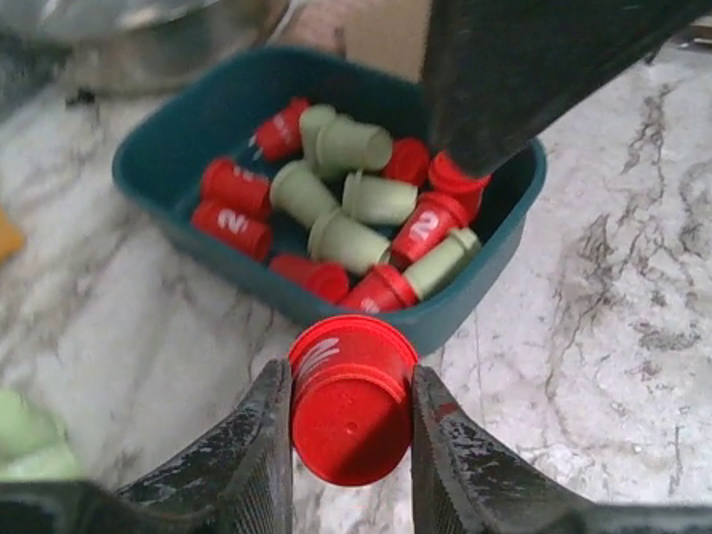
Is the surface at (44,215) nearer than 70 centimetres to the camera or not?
yep
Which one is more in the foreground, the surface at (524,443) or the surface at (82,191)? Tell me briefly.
I'd say the surface at (524,443).
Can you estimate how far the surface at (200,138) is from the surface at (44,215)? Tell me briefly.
13.3 centimetres or so.
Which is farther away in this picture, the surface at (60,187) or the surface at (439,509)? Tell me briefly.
The surface at (60,187) is further away.
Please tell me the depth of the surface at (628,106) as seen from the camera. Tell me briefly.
Estimated at 45.1 centimetres.
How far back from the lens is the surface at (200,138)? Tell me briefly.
I'd estimate 44.3 centimetres.
